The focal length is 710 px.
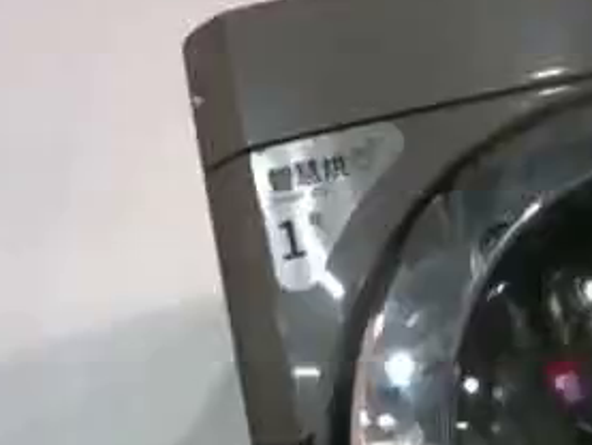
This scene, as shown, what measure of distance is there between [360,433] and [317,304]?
0.104 meters

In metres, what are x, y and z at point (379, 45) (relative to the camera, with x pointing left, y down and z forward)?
(-0.073, -0.150, 0.612)

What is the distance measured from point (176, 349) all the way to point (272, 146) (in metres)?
0.843

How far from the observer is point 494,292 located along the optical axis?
0.522 meters

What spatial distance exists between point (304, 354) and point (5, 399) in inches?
38.69

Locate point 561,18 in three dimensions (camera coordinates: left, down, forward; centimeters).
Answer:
(-24.1, -18.6, 62.4)

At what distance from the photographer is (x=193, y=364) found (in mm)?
1333

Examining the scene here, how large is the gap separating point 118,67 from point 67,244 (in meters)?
0.381

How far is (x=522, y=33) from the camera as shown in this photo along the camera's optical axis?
2.022 ft

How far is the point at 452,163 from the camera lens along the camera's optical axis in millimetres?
555

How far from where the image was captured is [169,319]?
53.59 inches

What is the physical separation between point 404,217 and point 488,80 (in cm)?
15.2

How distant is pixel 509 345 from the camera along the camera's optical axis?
0.532 meters

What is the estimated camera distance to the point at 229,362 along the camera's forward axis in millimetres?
1333

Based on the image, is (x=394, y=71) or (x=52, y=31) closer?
(x=394, y=71)

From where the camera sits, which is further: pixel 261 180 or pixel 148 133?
pixel 148 133

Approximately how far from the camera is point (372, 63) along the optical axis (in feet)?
1.986

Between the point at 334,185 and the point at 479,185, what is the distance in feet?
0.374

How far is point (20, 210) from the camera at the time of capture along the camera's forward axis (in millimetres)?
1443

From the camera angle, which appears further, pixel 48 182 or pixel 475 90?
pixel 48 182

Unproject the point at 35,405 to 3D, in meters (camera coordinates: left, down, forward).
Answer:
(0.457, 0.328, 1.324)
